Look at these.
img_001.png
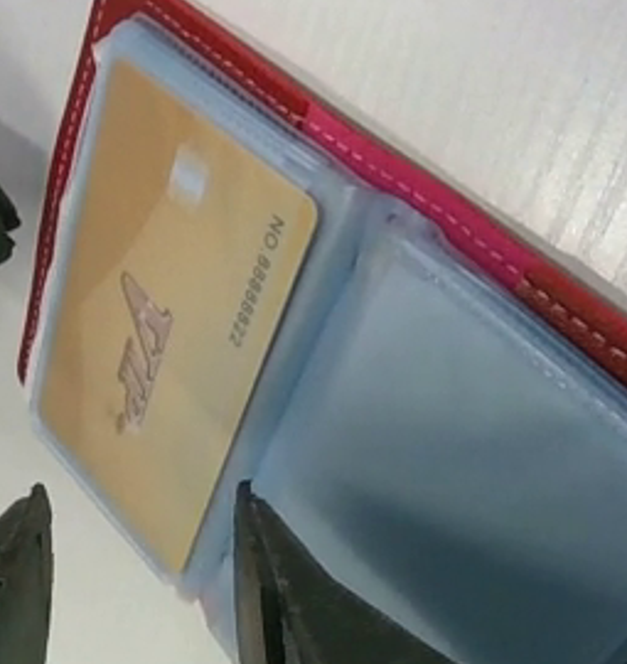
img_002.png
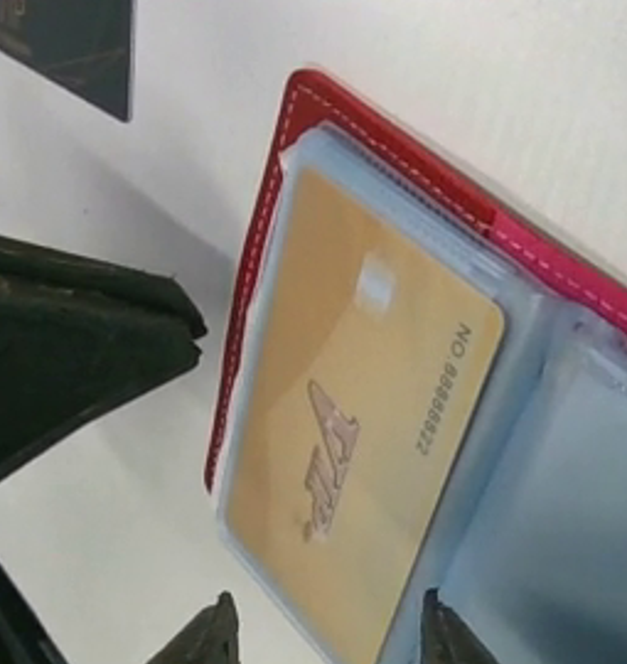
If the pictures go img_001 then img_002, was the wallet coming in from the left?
yes
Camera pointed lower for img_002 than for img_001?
no
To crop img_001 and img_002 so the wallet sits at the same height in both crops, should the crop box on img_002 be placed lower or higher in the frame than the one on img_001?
lower
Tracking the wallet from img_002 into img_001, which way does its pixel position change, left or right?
left
